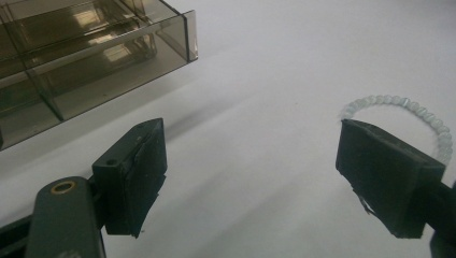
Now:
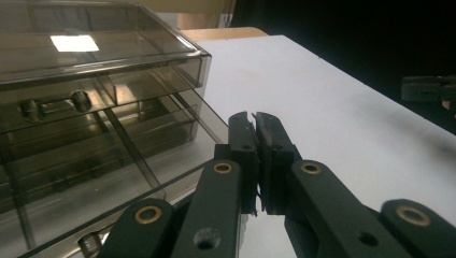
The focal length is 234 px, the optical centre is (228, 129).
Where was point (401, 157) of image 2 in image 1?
out of view
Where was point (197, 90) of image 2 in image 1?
out of view
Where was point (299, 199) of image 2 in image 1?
on the gripper
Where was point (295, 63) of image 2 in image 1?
out of view
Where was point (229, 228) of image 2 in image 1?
on the gripper
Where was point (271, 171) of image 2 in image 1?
on the gripper
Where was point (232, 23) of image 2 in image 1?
out of view
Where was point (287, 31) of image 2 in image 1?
out of view
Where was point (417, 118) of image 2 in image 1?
out of view
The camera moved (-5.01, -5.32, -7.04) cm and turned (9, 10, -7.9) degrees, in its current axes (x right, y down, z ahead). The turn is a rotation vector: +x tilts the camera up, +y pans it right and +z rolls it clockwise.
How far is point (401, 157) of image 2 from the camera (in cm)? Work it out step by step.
In image 1: out of view, so can't triangulate
Estimated depth: about 33.6 cm
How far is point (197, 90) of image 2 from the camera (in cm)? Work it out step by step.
In image 1: out of view, so can't triangulate
Estimated depth: about 22.0 cm
